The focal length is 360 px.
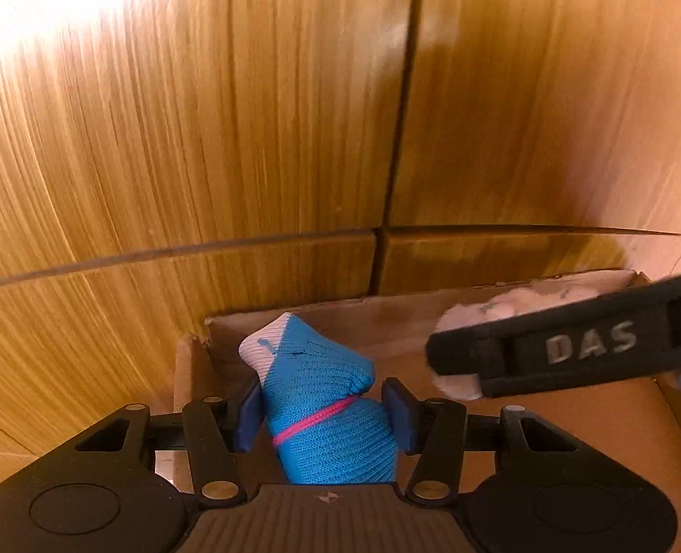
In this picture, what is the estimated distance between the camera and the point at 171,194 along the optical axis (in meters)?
0.111

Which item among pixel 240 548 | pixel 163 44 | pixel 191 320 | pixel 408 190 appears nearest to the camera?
pixel 240 548

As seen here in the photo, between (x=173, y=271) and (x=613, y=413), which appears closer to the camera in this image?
(x=173, y=271)

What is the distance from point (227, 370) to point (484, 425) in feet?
0.412

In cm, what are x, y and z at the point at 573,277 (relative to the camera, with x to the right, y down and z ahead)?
(14.9, -0.2, 19.5)

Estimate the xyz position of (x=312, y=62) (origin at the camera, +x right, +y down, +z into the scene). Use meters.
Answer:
(-0.008, -0.063, 0.091)

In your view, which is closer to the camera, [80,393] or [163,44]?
[163,44]

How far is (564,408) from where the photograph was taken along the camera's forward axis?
0.555 ft

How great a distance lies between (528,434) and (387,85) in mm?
110

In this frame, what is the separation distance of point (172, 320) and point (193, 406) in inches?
2.93

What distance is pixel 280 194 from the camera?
4.80 inches

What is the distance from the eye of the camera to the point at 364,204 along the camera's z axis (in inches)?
5.25

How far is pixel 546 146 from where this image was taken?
0.128 meters

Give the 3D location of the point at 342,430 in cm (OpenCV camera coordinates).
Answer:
(0.1, 5.1, 11.1)

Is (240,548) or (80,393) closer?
(240,548)

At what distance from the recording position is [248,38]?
81 mm

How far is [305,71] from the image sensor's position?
9.3 cm

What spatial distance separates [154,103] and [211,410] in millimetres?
91

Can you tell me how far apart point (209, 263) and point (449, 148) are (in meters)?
0.102

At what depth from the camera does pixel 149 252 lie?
0.124 meters

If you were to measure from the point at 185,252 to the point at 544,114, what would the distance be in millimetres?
153

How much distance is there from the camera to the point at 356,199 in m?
0.131

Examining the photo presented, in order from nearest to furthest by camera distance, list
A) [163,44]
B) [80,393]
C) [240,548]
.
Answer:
[240,548], [163,44], [80,393]
